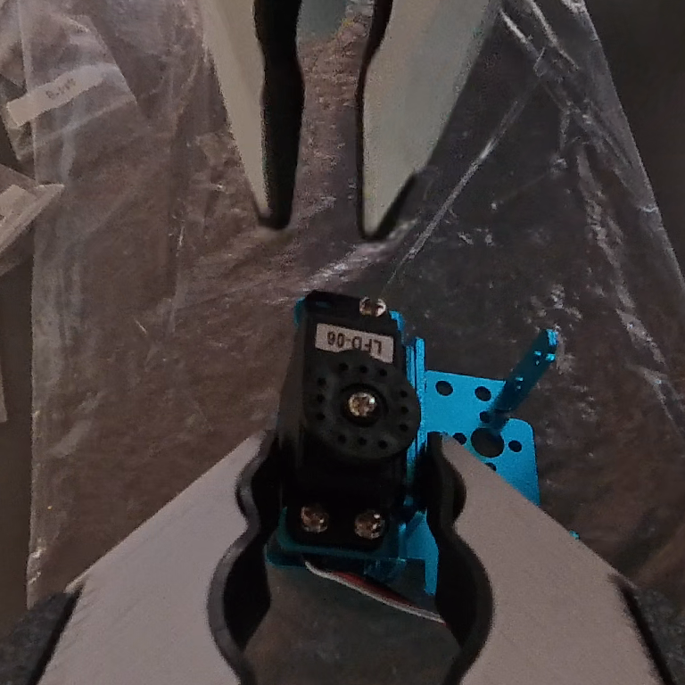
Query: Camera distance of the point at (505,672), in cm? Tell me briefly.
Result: The depth of the point at (505,672) is 7.4 cm.
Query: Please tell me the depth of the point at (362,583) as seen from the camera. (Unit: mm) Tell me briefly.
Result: The point at (362,583) sits 142 mm from the camera.
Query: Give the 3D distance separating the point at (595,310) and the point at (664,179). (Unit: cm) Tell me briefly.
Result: As the crow flies, the point at (595,310) to the point at (664,179) is 4.9 cm.
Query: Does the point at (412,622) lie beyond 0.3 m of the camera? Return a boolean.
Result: false
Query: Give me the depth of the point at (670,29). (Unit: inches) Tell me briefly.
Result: The estimated depth of the point at (670,29) from the camera is 9.8 in.
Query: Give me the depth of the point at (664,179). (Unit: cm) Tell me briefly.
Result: In camera coordinates, the point at (664,179) has a depth of 21.7 cm.
